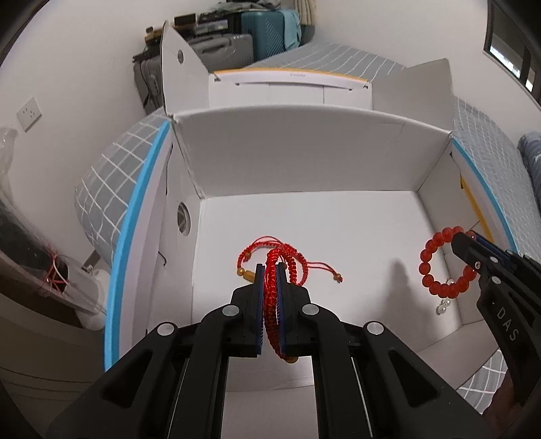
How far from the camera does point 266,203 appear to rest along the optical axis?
0.825 ft

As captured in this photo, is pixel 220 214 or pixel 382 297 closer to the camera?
pixel 382 297

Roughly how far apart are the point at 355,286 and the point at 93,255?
109.5cm

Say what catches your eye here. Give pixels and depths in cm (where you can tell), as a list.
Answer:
- open white box (303, 158): 21.5 cm
- gold bead (241, 271): 20.1 cm
- red woven cord bracelet (270, 303)

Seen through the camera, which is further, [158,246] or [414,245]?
[414,245]

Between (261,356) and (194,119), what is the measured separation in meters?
0.223

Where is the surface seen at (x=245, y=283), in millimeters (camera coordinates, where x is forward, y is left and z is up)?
(199, 23, -61)

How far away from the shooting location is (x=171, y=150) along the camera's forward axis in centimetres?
16.4

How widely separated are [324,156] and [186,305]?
0.681 ft

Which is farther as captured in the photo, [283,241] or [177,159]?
[283,241]

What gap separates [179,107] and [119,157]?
222mm

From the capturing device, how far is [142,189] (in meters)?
0.115

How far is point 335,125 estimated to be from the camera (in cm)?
18.0

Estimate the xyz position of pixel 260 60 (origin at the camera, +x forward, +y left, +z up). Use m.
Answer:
(0.722, 0.039, 0.718)

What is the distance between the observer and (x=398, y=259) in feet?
0.691

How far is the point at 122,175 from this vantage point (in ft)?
0.901

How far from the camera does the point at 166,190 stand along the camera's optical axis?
15.6cm

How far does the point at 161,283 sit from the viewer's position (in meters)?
0.133
